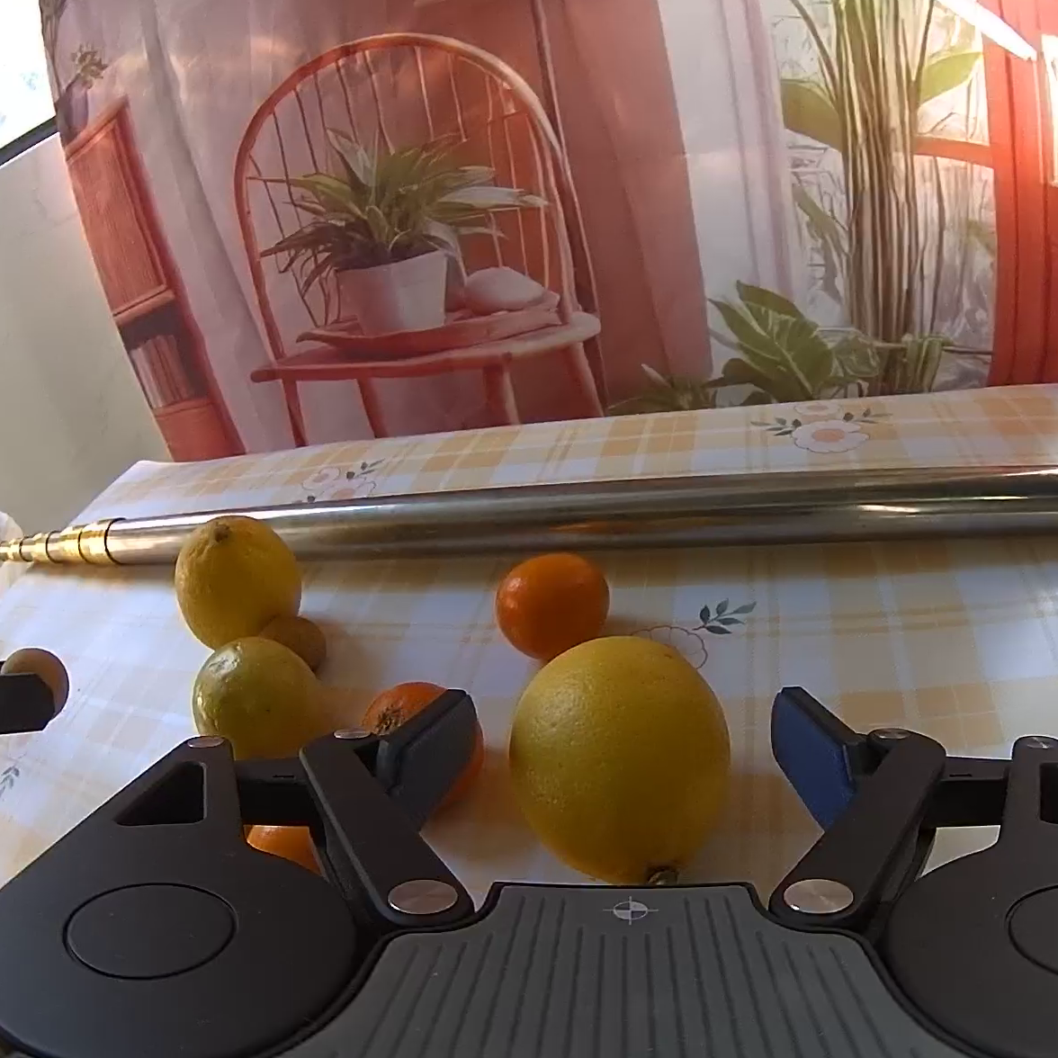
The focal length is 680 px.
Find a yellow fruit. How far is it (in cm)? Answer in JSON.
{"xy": [620, 731], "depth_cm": 14.2}
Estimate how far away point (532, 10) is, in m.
0.462
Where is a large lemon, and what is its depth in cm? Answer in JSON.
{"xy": [255, 694], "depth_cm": 18.9}
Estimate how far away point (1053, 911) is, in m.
0.048
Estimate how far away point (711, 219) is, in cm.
57.0
